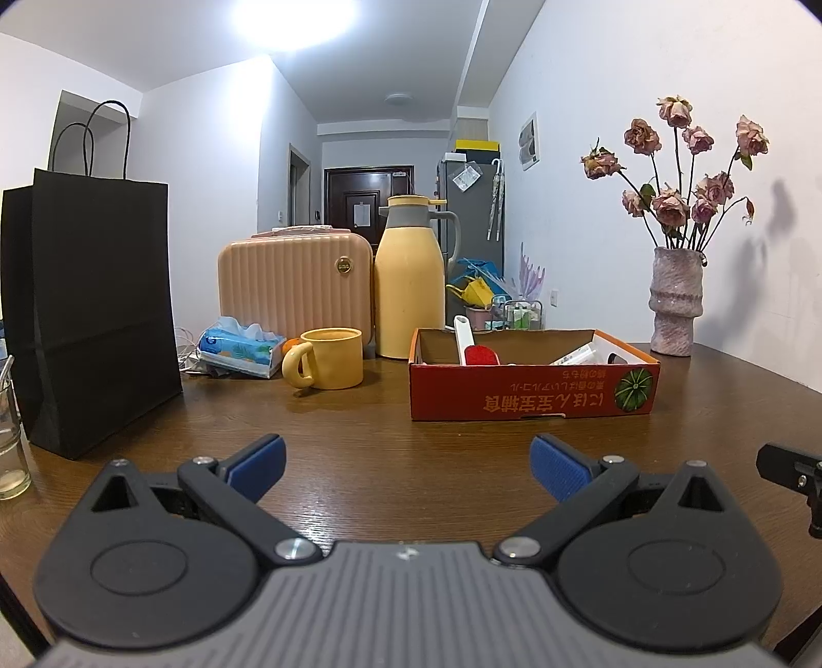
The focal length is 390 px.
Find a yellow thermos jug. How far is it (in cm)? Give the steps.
Position in the image: (410, 288)
Endpoints: (374, 273), (445, 281)
Size in pixels = √((445 - 374)² + (281 - 273)²) = 71 px
Actual size ≈ 13.9 cm
Depth = focal length · actual size / size in pixels = 390 · 13.9 / 71 = 76.4 cm
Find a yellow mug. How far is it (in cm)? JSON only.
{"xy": [329, 358], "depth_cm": 55.4}
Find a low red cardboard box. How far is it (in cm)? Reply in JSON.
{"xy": [529, 393], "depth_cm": 43.8}
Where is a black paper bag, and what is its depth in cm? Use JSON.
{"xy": [88, 309], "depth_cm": 33.0}
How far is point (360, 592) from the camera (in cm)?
4.8
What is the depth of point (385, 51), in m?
2.579
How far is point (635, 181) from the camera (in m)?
1.152
